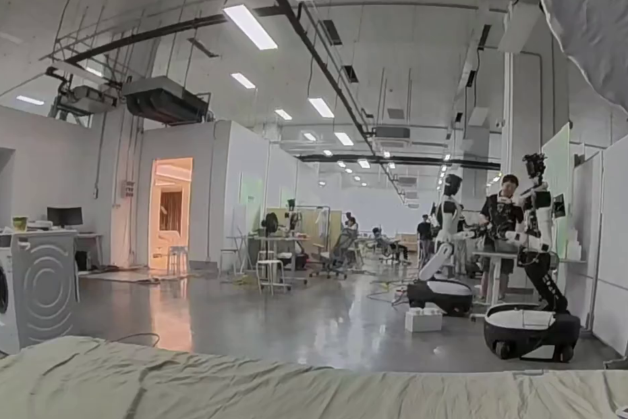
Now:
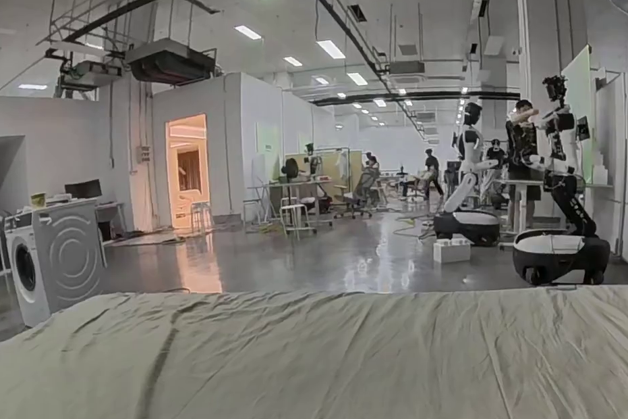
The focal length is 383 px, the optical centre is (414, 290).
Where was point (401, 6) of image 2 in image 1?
[392, 70]
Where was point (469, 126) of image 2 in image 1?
[449, 197]
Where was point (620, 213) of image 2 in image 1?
[592, 288]
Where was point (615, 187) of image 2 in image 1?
[588, 262]
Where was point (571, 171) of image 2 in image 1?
[545, 248]
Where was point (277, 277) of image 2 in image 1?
[248, 331]
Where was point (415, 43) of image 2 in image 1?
[403, 108]
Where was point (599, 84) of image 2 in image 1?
[577, 160]
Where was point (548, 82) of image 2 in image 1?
[528, 159]
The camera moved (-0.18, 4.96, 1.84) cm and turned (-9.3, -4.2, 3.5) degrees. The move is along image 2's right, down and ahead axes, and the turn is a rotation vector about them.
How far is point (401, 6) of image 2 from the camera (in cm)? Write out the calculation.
Same point in image 1: (392, 70)
Lens distortion: too large to triangulate
Depth ≈ 624.5 cm
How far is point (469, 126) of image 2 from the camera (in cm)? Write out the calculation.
Same point in image 1: (449, 197)
Lens distortion: too large to triangulate
Depth ≈ 381.8 cm
